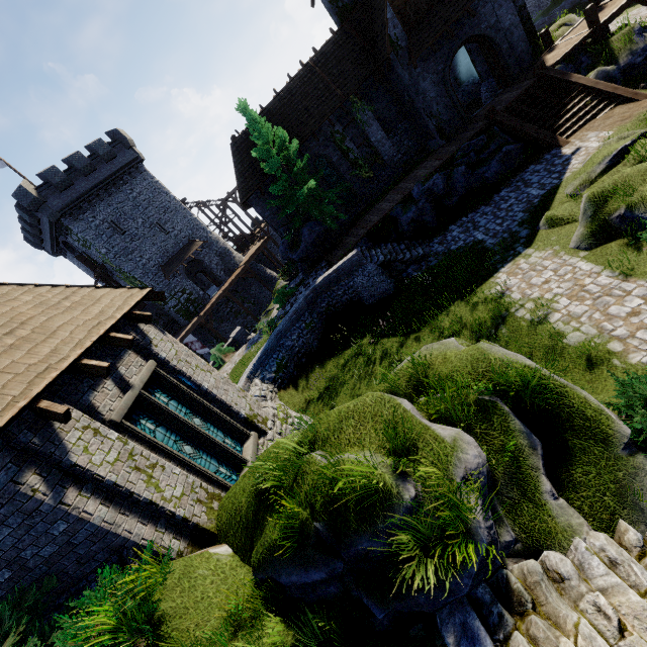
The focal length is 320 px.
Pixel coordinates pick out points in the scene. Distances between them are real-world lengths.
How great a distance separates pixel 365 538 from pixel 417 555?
27.3 inches

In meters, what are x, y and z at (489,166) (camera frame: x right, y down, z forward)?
(8.28, -7.83, 16.11)

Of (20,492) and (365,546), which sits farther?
(20,492)

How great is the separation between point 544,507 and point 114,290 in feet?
36.6

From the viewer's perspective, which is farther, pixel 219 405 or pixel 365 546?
pixel 219 405

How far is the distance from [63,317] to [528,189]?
17.5 m

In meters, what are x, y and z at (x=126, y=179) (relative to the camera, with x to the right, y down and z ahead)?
(-19.42, -14.23, 31.95)

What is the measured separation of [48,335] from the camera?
271 inches

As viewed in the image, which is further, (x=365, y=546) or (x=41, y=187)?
(x=41, y=187)

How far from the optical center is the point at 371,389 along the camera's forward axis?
12.3 meters

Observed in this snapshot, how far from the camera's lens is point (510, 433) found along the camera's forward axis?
5.42m

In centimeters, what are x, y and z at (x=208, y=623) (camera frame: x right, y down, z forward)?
(-176, 460, 496)

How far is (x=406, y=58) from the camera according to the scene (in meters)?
18.0

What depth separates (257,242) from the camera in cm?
4394

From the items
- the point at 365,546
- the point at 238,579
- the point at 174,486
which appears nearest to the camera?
the point at 365,546

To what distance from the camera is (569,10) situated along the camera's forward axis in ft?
108

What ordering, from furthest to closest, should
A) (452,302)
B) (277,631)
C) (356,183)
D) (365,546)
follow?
(356,183) → (452,302) → (277,631) → (365,546)

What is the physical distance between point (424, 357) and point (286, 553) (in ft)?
15.3

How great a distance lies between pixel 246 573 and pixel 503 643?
4.08 m

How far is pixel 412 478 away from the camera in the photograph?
182 inches

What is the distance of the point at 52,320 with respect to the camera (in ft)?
24.2

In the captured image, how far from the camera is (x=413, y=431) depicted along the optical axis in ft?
17.0

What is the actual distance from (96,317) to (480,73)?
26931 millimetres
